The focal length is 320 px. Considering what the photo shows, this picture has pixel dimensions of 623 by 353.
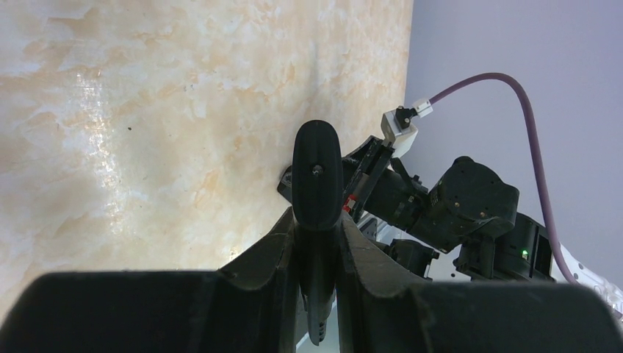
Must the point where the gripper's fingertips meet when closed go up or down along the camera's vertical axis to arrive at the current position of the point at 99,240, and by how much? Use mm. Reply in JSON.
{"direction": "down", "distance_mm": 27}

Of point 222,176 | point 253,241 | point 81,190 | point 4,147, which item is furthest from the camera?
point 253,241

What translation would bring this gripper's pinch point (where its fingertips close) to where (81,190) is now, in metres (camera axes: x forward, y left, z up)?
(0.062, 0.158, 0.010)

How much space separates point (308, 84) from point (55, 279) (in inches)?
15.56

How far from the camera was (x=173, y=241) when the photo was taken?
0.916 feet

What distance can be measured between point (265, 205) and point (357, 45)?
0.29 meters

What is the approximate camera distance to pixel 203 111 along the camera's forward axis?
28.1 cm

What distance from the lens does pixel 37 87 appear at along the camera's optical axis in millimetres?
182

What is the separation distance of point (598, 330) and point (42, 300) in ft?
0.19

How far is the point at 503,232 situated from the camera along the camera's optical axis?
0.30 meters

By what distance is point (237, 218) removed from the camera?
1.122 ft

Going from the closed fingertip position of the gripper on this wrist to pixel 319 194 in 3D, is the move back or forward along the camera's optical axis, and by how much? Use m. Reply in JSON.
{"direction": "back", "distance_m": 0.057}

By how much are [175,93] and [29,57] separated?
0.303ft

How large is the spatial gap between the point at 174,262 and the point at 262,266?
9.31 inches

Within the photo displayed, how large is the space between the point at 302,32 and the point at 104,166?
262 millimetres

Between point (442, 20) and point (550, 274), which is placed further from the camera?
point (442, 20)

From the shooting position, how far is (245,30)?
304 millimetres

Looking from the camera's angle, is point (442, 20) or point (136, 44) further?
point (442, 20)

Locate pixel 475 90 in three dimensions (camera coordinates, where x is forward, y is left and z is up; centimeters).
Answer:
(70.2, -35.4, 19.2)

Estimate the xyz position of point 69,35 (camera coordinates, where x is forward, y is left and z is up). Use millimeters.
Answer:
(190, 150, 85)

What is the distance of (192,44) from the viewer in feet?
0.85

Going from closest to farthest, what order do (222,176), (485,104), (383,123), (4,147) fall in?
(4,147) < (222,176) < (383,123) < (485,104)

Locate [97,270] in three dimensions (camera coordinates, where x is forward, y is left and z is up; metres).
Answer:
(0.235, 0.164, -0.070)

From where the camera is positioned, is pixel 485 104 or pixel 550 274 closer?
pixel 550 274

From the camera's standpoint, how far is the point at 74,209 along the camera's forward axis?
8.25 inches

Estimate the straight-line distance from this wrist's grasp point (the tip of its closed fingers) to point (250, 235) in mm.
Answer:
233

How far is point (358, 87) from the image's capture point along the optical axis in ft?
1.72
